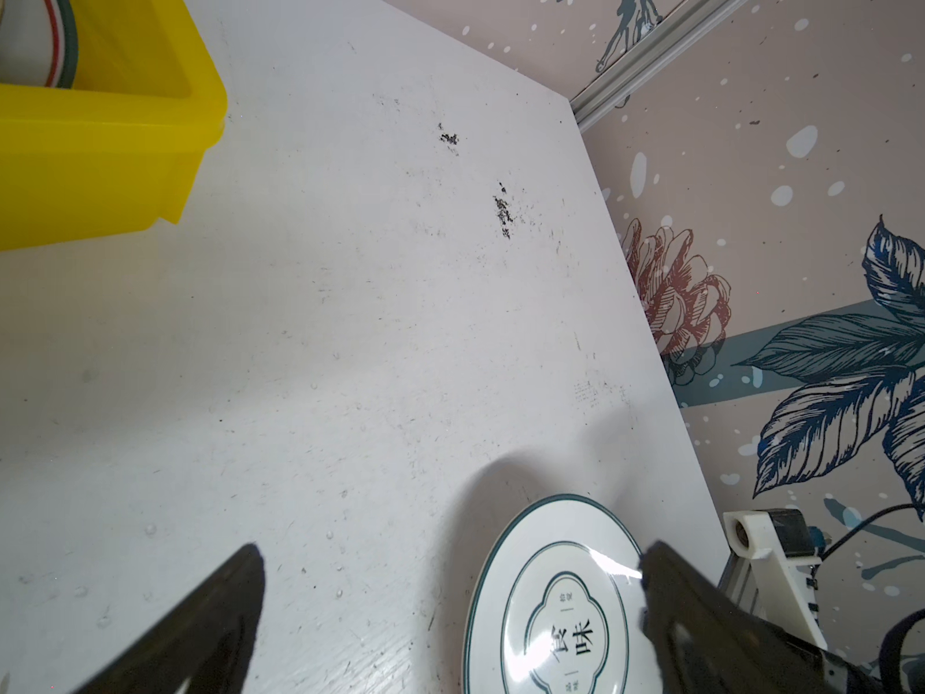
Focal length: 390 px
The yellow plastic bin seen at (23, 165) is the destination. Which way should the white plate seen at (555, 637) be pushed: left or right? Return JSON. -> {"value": "left"}
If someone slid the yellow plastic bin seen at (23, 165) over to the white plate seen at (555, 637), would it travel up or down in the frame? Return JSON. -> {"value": "down"}
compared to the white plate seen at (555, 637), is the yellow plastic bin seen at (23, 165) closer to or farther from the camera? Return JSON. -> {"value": "closer"}
